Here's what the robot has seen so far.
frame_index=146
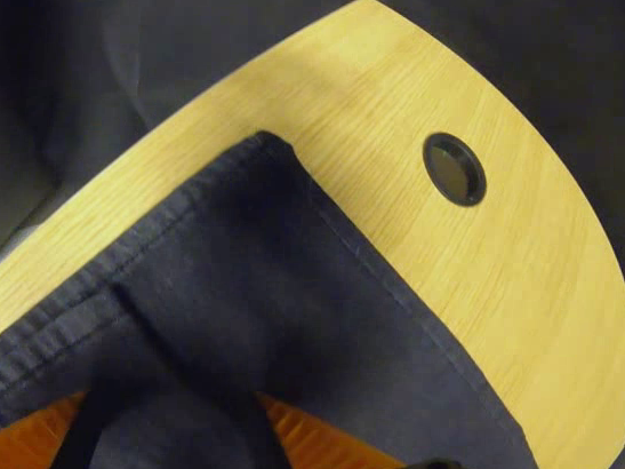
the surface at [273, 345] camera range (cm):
15
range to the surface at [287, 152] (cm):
17
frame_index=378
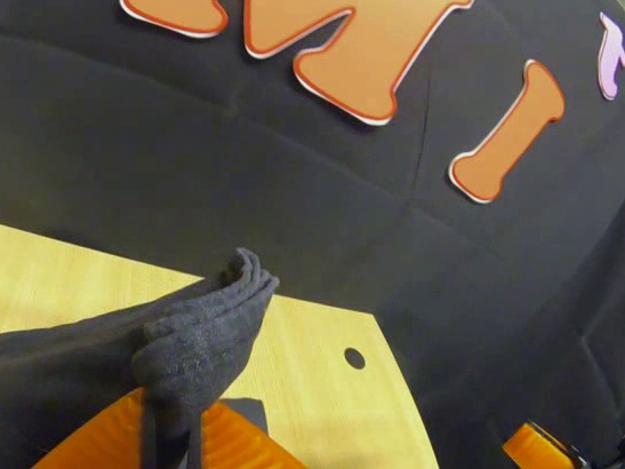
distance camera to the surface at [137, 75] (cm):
34
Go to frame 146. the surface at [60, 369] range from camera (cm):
11
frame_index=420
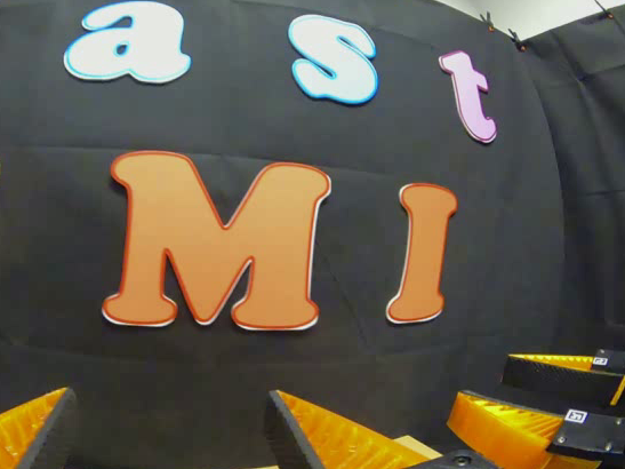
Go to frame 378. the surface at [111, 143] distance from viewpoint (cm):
38
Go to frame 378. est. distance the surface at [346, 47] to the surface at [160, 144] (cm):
27
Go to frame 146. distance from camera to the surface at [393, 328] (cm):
17
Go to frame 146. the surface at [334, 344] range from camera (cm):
16
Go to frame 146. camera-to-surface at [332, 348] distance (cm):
16
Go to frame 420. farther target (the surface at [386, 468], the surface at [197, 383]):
surface at [197, 383]
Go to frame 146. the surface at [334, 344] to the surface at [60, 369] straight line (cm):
12
